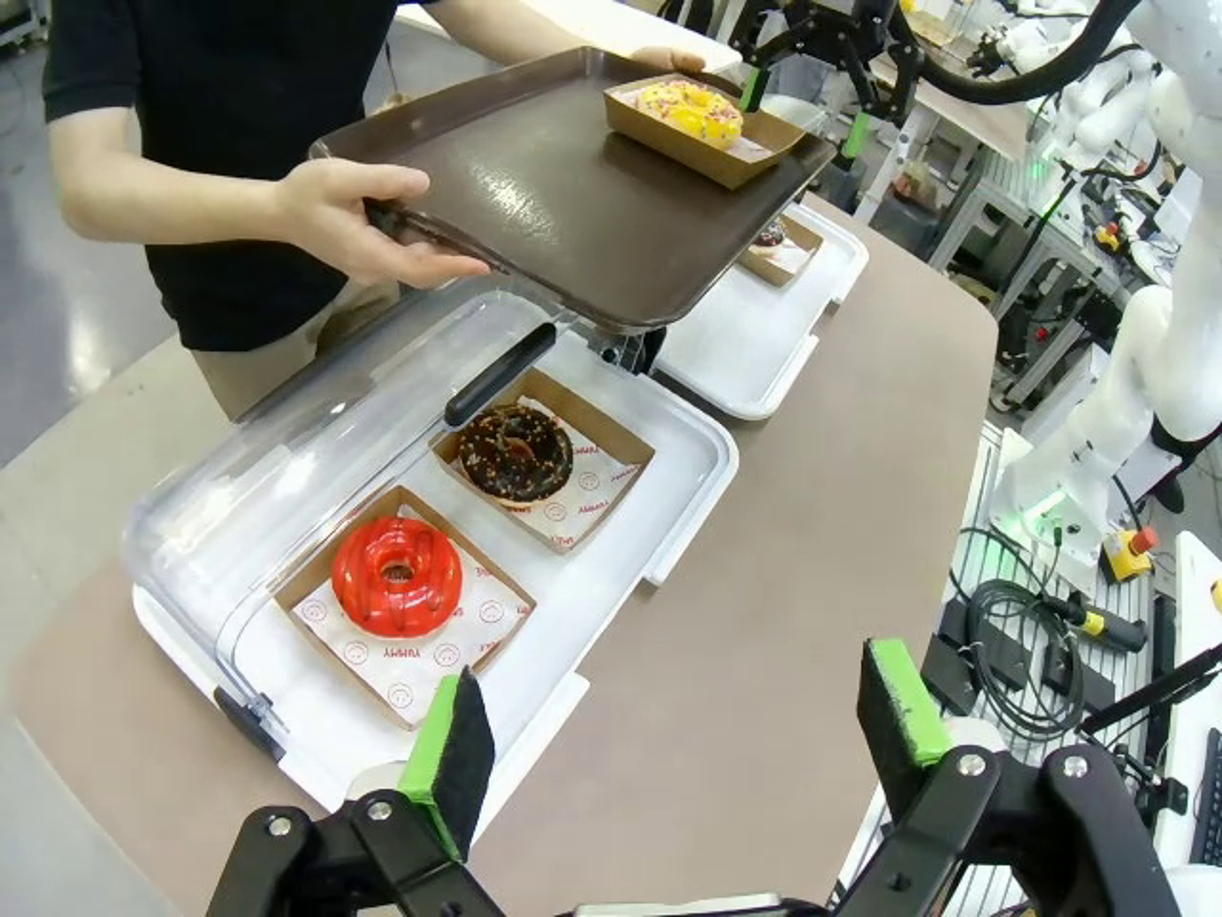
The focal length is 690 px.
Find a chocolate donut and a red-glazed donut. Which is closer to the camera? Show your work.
Chocolate donut: at (516, 453), depth ≈ 59.4 cm
Red-glazed donut: at (396, 572), depth ≈ 49.6 cm
Depths: 49.6 < 59.4
Closer to the camera: red-glazed donut
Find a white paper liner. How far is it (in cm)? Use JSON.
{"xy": [405, 669], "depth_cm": 45.9}
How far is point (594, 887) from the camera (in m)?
0.427
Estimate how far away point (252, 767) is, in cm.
39.4
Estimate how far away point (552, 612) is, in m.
0.539
